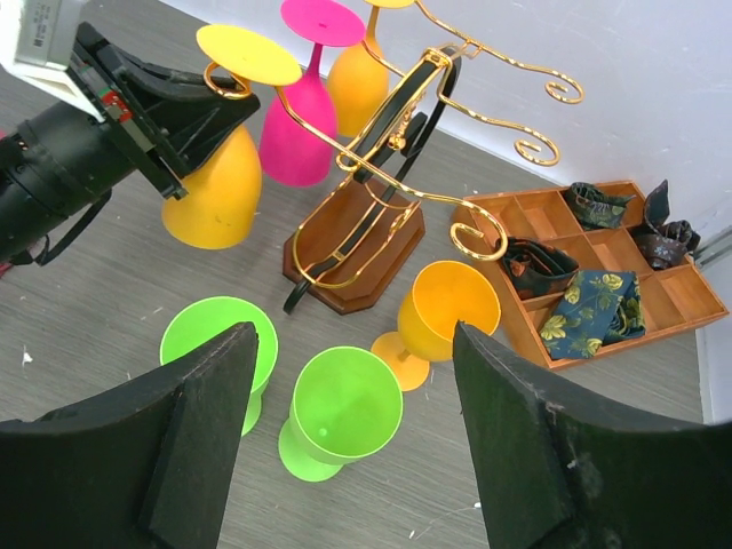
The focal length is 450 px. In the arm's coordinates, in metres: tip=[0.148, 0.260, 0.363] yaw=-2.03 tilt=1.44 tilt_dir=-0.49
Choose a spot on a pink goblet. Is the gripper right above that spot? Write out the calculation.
Pink goblet: at (295, 159)
Spot straight below the gripper: (280, 484)
Gap right in the picture ≈ -0.023 m (as if seen from straight overhead; perspective puts the point's pixel right of the landing spot)
Gap up in the picture ≈ 0.292 m
Picture right, in the arm's axes = (cos(yaw), sin(yaw)) = (cos(-2.03), sin(-2.03)) = (-0.443, -0.896)
Picture up, in the arm's axes = (-sin(yaw), cos(yaw)) = (0.896, -0.443)
Move = gap right × picture right + gap up × picture up = -0.023 × (-0.443, -0.896) + 0.292 × (0.896, -0.443) = (0.272, -0.109) m
Goal = tip + move = (0.148, 0.260) + (0.272, -0.109) = (0.420, 0.151) m
Length of the move = √(0.272² + (-0.109)²) = 0.293 m
Lined up (within 0.02 m)? 0.293 ≥ 0.02, so no
